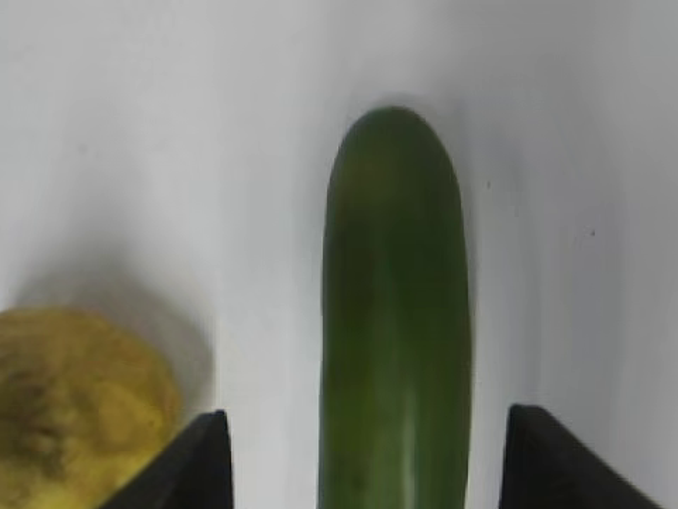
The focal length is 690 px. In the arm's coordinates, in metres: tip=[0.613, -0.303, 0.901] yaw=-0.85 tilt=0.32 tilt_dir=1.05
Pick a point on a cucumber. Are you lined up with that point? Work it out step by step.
Cucumber: at (395, 353)
Going straight down, the gripper lands at: (386, 381)
Offset right in the picture ≈ 0.003 m
Offset up in the picture ≈ 0.008 m
Picture right, in the arm's axes = (cos(yaw), sin(yaw)) = (cos(-0.85), sin(-0.85)) = (0.660, -0.751)
Picture up, in the arm's axes = (-sin(yaw), cos(yaw)) = (0.751, 0.660)
Move = offset right × picture right + offset up × picture up = 0.003 × (0.660, -0.751) + 0.008 × (0.751, 0.660) = (0.008, 0.003) m
Goal = tip + move = (0.613, -0.303) + (0.008, 0.003) = (0.621, -0.300) m
Length of the move = √(0.008² + 0.003²) = 0.009 m
Lined up (within 0.02 m)? 0.009 < 0.02, so yes
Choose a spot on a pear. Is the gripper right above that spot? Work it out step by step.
Pear: at (54, 418)
Going straight down, the gripper lands at: (386, 381)
Offset right in the picture ≈ -0.082 m
Offset up in the picture ≈ -0.007 m
Picture right, in the arm's axes = (cos(yaw), sin(yaw)) = (cos(-0.85), sin(-0.85)) = (0.660, -0.751)
Picture up, in the arm's axes = (-sin(yaw), cos(yaw)) = (0.751, 0.660)
Move = offset right × picture right + offset up × picture up = -0.082 × (0.660, -0.751) + (-0.007) × (0.751, 0.660) = (-0.059, 0.057) m
Goal = tip + move = (0.613, -0.303) + (-0.059, 0.057) = (0.554, -0.246) m
Length of the move = √((-0.059)² + 0.057²) = 0.082 m
Lined up (within 0.02 m)? 0.082 ≥ 0.02, so no
